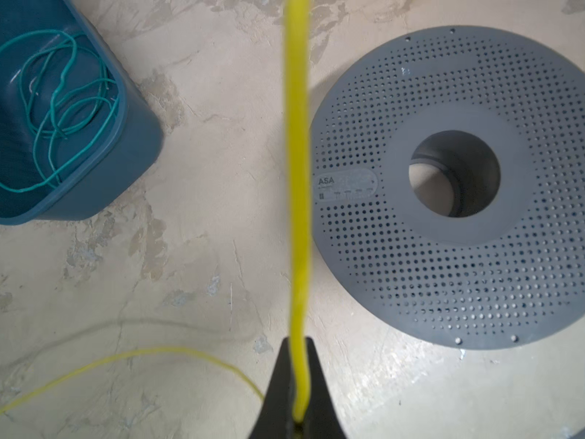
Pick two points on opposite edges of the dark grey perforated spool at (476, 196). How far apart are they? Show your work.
Physical size ≈ 19.6 cm
Edge pixels: (473, 27), (479, 348)
Apparent size = √((479 − 473)² + (348 − 27)²) = 321 px
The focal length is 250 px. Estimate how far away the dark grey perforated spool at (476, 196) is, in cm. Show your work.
Depth = focal length × physical size / apparent size = 250 × 19.6 / 321 = 15.3 cm
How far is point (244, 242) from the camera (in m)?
0.240
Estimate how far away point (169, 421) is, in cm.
22.5
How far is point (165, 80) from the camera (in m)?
0.281
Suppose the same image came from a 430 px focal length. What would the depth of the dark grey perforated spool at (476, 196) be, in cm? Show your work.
Depth = focal length × physical size / apparent size = 430 × 19.6 / 321 = 26.3 cm
